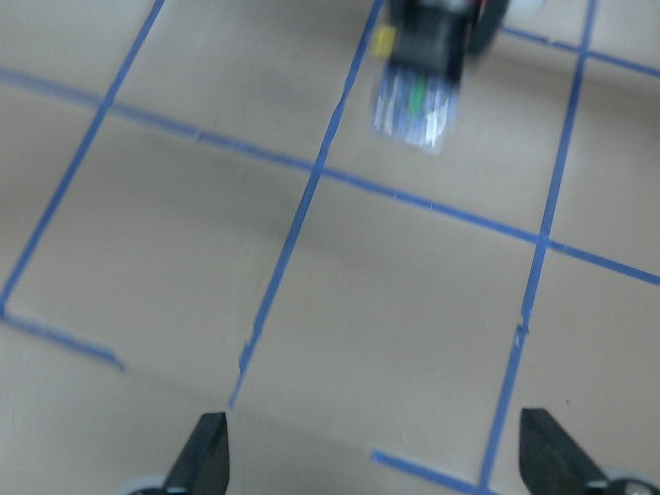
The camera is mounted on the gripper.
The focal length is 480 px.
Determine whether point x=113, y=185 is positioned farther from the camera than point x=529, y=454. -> yes
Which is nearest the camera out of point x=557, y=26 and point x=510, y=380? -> point x=510, y=380
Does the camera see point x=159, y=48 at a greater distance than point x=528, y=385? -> yes
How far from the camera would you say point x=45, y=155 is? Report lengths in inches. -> about 19in
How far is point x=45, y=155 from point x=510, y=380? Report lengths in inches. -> about 20in
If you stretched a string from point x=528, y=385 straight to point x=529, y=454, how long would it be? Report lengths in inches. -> about 13in
